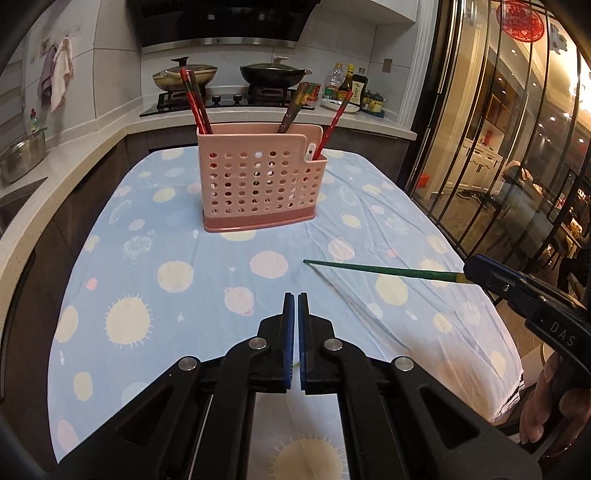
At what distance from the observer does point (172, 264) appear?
26.2 centimetres

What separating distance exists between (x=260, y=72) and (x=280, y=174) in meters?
0.827

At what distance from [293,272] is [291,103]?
24.3cm

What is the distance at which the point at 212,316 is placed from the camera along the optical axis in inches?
8.81

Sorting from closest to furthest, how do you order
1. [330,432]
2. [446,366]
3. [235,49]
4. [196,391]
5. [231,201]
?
[196,391]
[330,432]
[446,366]
[231,201]
[235,49]

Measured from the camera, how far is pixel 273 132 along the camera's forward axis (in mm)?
310

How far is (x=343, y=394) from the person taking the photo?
5.7 cm

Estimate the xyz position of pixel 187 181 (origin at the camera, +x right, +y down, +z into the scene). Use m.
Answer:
(-0.221, -0.119, 0.413)

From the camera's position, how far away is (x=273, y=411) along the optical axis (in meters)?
0.161

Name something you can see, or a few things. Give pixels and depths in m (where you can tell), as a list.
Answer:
- pink perforated utensil basket [259, 185]: 0.297 m
- green chopstick [388, 271]
- blue patterned tablecloth [166, 318]: 0.209 m

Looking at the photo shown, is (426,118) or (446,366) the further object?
(426,118)

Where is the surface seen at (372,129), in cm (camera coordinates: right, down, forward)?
(34.2, -49.7, 89.6)

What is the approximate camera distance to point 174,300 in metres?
0.227

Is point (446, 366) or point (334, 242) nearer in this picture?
point (446, 366)

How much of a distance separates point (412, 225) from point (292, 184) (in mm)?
263

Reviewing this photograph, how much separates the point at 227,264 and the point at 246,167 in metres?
0.125

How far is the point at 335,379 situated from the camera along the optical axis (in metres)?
0.064

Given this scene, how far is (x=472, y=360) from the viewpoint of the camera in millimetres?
206
